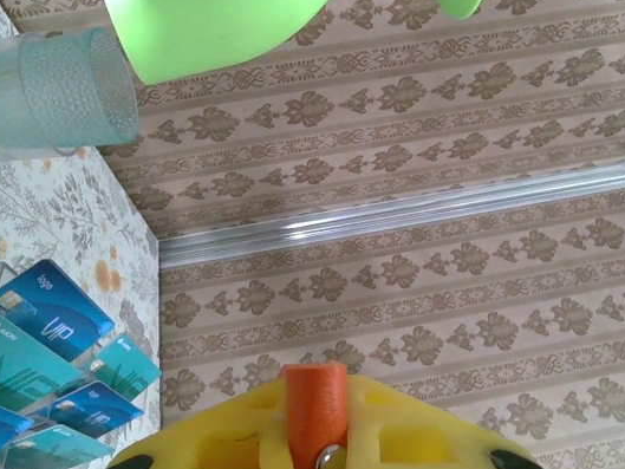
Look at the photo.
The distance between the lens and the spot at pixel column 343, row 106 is 66 cm.
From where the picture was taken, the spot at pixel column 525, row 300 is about 81 cm away.
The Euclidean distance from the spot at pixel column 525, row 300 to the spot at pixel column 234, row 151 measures 56 cm.
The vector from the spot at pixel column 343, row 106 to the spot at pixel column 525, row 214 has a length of 47 cm.
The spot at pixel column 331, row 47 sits 57 cm from the camera.
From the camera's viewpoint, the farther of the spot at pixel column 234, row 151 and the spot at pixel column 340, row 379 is the spot at pixel column 234, row 151.
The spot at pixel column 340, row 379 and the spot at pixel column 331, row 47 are 56 cm apart.
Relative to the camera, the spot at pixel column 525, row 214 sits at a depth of 90 cm.
